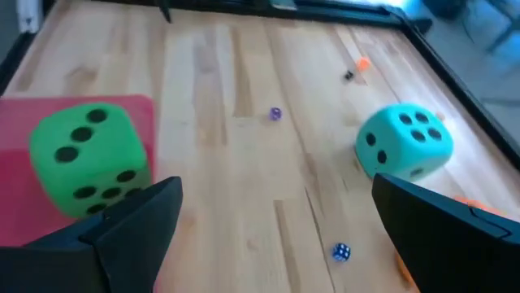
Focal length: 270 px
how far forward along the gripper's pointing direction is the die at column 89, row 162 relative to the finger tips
0.094 m

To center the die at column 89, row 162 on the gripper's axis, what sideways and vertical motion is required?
left 0.144 m, then down 0.030 m

